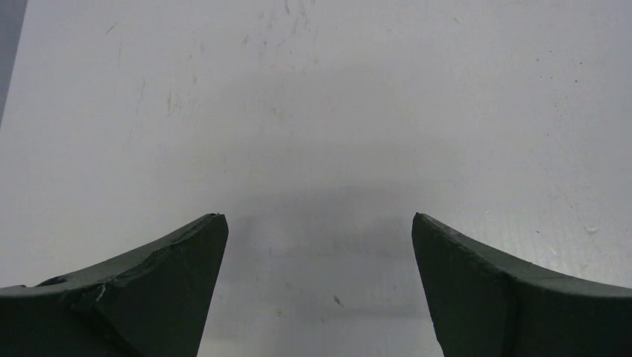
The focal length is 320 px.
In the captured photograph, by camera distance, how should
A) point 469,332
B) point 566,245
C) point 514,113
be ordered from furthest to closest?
point 514,113 → point 566,245 → point 469,332

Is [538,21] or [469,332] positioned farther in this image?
[538,21]

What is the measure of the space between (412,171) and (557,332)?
0.147 m

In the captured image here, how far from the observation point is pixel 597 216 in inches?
6.49

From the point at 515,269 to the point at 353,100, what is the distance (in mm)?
165

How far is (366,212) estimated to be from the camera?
203 mm

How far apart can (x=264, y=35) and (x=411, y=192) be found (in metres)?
0.176

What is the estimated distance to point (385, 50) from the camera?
22.7 cm

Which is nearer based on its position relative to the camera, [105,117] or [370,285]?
[370,285]

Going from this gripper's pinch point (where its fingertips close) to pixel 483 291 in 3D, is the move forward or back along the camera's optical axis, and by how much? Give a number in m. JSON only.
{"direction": "back", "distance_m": 0.065}

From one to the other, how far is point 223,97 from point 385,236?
0.169 m

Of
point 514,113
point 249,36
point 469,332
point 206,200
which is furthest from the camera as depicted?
point 249,36

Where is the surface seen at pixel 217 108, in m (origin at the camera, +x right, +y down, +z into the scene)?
(-0.082, -0.058, 0.260)

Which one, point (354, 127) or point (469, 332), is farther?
point (354, 127)

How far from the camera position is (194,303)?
0.376 feet

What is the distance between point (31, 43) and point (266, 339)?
16.58 inches

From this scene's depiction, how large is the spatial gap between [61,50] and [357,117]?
13.53 inches

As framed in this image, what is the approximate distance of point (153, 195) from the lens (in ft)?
0.845

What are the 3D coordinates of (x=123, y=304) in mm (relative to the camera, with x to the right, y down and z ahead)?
(-46, 29, 75)

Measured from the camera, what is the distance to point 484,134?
19.3 centimetres

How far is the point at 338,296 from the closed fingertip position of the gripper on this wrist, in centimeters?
6.9

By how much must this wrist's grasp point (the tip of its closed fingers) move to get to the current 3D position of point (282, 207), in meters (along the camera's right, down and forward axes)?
(-0.025, 0.000, 0.072)

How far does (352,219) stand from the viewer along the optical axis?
0.204 meters

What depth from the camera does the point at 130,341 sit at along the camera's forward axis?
77mm

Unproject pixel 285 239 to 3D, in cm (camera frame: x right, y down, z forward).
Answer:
(-2.3, 3.8, 21.5)

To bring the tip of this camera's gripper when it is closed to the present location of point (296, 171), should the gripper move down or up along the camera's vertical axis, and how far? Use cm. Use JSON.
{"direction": "up", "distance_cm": 2.5}

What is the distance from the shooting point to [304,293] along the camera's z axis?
201mm
